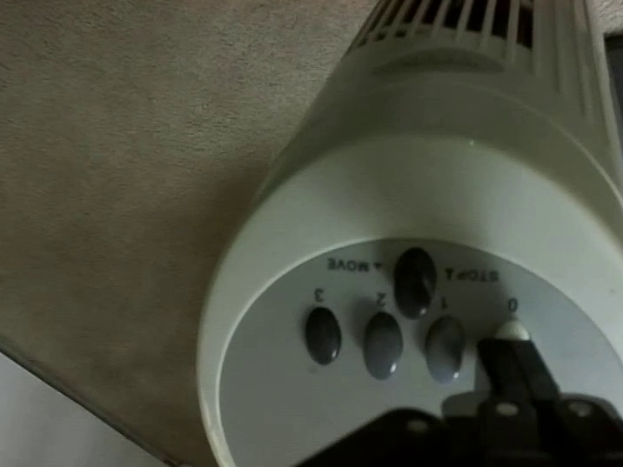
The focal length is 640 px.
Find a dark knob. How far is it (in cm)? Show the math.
Location: (415, 283)
Opposite edges: (415, 247), (415, 318)
Size in pixels = 318 − 247 = 71 px
Physical size ≈ 1.8 cm
Depth = focal length × physical size / size in pixels = 640 × 1.8 / 71 = 16.2 cm
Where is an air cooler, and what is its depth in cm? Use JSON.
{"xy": [426, 188], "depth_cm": 15.8}
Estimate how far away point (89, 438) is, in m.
1.39
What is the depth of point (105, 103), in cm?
96.7
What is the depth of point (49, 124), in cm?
100.6
